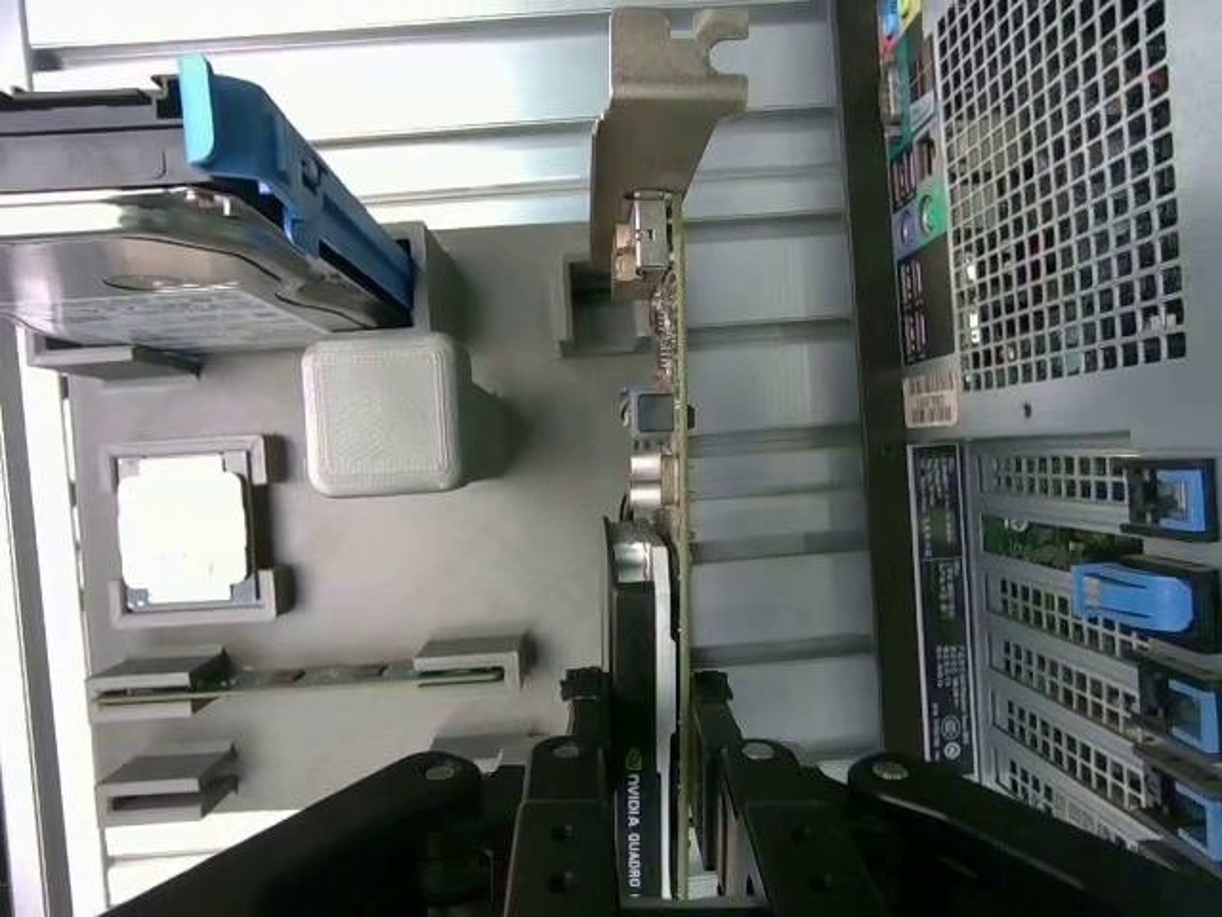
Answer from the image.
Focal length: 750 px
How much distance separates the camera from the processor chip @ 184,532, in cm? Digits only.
25.5
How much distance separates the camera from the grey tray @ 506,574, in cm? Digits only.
27.7
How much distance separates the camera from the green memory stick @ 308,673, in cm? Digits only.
26.6
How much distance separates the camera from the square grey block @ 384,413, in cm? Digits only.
13.4
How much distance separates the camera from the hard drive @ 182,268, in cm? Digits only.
15.2
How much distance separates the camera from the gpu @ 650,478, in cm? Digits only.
15.9
